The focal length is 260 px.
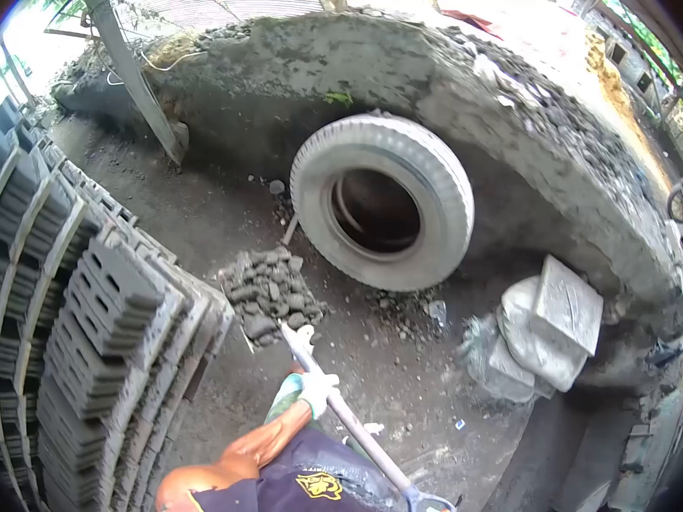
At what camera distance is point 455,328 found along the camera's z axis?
46.41 inches

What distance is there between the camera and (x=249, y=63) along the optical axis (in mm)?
848

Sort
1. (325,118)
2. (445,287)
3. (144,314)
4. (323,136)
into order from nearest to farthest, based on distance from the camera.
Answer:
(144,314), (323,136), (325,118), (445,287)

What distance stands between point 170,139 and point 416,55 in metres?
1.452

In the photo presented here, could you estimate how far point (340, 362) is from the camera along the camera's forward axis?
1.192 meters

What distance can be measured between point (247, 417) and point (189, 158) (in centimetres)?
157.0

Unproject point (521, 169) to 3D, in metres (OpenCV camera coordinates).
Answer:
(0.679, -0.330, 0.781)

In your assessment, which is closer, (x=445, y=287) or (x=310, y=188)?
(x=310, y=188)

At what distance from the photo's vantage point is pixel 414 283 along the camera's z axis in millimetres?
1091

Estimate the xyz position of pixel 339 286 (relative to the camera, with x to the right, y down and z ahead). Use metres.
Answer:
(-0.011, 0.148, 1.286)

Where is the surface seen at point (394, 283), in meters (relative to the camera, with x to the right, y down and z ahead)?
(0.237, 0.121, 1.153)

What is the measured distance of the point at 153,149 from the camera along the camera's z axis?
1427 mm

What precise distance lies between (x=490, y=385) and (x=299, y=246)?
4.088 feet

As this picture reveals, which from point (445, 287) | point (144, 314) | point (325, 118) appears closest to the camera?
point (144, 314)

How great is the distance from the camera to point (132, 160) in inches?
55.87

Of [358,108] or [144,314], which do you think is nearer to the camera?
[144,314]

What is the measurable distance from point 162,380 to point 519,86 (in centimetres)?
167.1

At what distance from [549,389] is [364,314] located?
3.495 feet

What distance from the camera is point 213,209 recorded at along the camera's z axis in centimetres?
137.9

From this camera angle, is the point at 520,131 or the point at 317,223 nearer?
the point at 520,131

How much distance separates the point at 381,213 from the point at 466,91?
728 millimetres

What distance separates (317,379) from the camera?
581 millimetres

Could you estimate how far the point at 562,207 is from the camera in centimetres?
78.3
